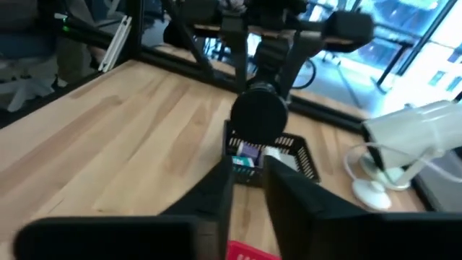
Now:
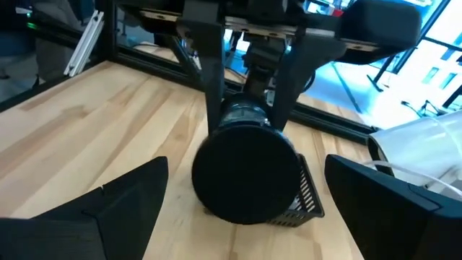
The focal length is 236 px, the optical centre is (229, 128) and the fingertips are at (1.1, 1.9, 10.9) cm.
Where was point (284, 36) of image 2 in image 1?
[287, 36]
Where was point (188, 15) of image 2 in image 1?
[224, 26]
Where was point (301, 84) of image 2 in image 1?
[298, 66]
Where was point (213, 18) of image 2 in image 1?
[240, 27]
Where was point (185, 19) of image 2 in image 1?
[223, 29]
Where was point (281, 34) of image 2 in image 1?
[285, 35]
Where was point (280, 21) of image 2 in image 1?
[284, 27]
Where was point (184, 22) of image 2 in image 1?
[222, 30]
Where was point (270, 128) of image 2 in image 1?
[276, 95]
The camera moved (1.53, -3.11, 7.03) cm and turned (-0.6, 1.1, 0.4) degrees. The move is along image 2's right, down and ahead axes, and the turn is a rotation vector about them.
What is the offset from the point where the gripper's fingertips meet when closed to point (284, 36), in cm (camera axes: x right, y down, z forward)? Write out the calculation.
In image 1: (287, 36)
Lens distortion: small
Without the rotation = (287, 36) rotated by (0.6, -1.1, -0.4) degrees = (282, 33)
Disparity in y = 33 − 36 = -3 px, too small to triangulate
Depth ≈ 16.8 cm
Right of the camera = (x − centre x) × depth ÷ focal length = (284 − 229) × 16.8 ÷ 236 = 3.9 cm
Down from the camera = (y − centre y) × depth ÷ focal length = (36 − 128) × 16.8 ÷ 236 = -6.5 cm
Offset = (right, down, depth) − fingertips = (3.9, -6.5, 16.8) − (1.1, 1.9, 10.9) = (2.8, -8.4, 5.9) cm
If I closed now, would that point be between the fingertips? no
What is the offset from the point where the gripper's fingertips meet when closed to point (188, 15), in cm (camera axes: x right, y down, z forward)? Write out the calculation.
In image 1: (224, 26)
Lens distortion: small
Without the rotation = (224, 26) rotated by (0.6, -1.1, -0.4) degrees = (219, 23)
Disparity in x = 219 − 188 = 31 px
Pixels from centre = 219 − 229 = -10 px
Depth = (focal length × move right − pixels from centre × move ahead) ÷ disparity = (236 × 1.53 − (-10) × 7.03) ÷ 31 = (361.08 − (-70.3)) ÷ 31 = 431.38 ÷ 31 = 13.9 cm
Right of the camera = (x − centre x) × depth ÷ focal length = (188 − 229) × 13.9 ÷ 236 = -2.4 cm
Down from the camera = (y − centre y) × depth ÷ focal length = (15 − 128) × 13.9 ÷ 236 = -6.7 cm
Offset = (right, down, depth) − fingertips = (-2.4, -6.7, 13.9) − (1.1, 1.9, 10.9) = (-3.5, -8.6, 3.0) cm
If I closed now, would that point be between the fingertips? no
